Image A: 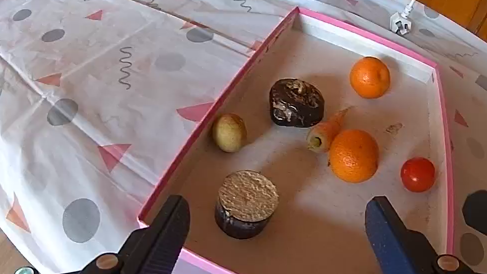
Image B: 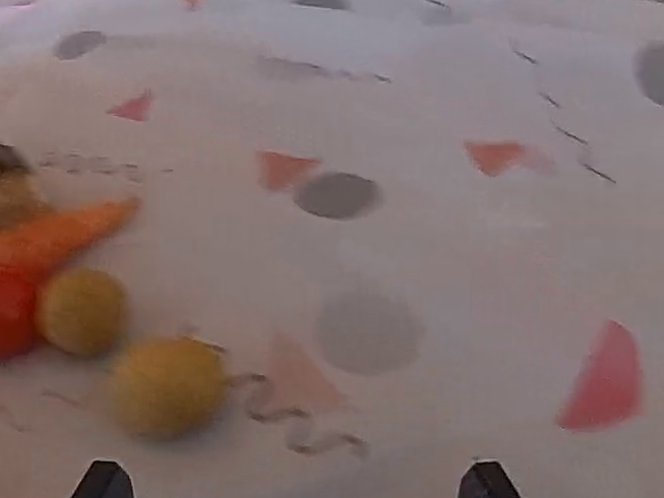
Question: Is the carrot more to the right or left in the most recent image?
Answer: Left.

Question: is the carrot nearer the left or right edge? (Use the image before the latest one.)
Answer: Right.

